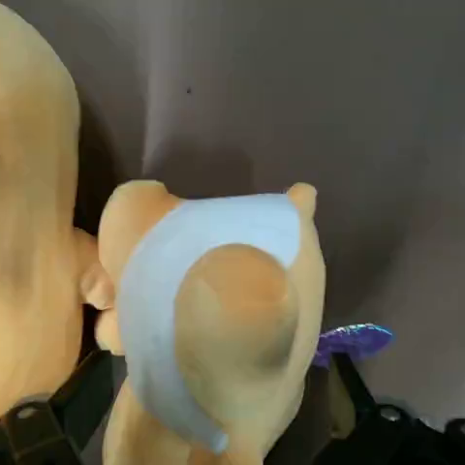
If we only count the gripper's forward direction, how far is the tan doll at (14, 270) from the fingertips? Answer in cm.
2.1 cm.
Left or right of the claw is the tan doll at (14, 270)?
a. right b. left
b
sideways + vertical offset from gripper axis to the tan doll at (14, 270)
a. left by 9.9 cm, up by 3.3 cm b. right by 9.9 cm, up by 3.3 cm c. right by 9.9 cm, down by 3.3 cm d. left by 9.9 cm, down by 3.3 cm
a
